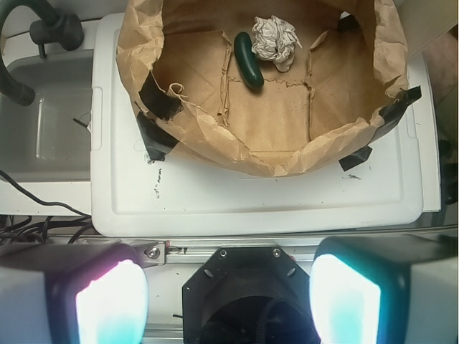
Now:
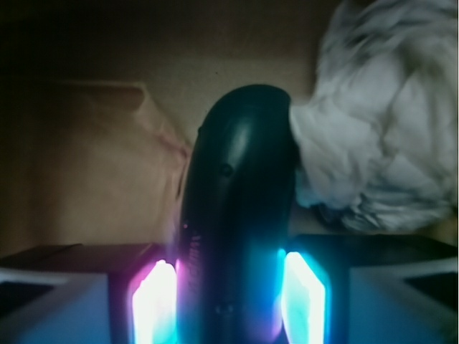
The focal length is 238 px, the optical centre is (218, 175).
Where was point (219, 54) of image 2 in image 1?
[232, 26]
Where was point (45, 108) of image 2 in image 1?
[194, 40]
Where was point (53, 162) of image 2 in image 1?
[197, 52]
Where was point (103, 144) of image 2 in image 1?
[209, 47]
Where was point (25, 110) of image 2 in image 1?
[188, 41]
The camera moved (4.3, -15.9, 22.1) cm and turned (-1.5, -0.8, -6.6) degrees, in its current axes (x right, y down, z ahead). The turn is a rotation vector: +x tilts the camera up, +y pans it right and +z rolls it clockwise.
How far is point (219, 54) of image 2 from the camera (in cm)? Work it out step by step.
Same point in image 1: (232, 26)
Lens distortion: too large to triangulate
Depth ≈ 6.2 cm
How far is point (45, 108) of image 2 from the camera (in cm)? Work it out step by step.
Same point in image 1: (194, 40)
Lens distortion: too large to triangulate
Depth ≈ 6.5 cm
